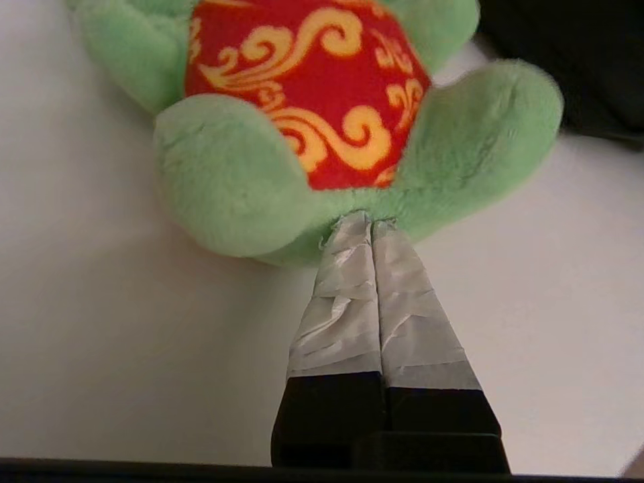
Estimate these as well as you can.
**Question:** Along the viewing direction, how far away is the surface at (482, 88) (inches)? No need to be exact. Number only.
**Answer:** 5

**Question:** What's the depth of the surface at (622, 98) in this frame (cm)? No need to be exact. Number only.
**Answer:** 25

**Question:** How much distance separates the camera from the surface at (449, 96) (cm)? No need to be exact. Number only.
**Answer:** 13

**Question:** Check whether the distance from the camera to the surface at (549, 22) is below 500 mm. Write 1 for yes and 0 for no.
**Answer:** 1

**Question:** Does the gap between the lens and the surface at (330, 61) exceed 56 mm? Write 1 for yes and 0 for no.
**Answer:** 1

